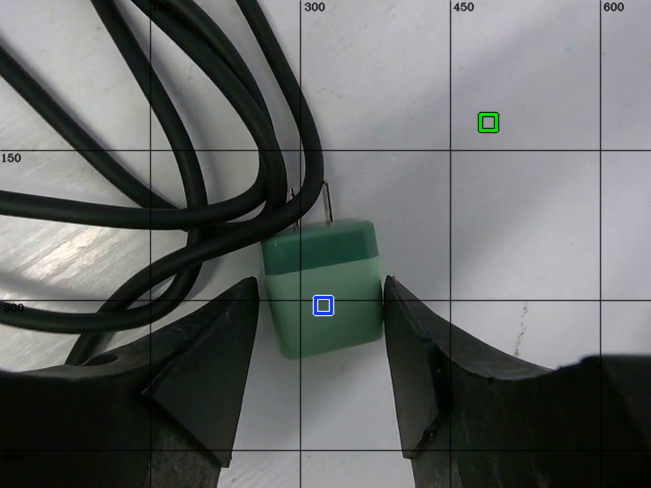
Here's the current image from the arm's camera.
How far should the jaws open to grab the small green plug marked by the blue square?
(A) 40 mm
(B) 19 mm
A

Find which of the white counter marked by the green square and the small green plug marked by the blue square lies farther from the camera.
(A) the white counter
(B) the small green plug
A

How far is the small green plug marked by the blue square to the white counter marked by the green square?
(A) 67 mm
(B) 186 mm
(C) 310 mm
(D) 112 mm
D

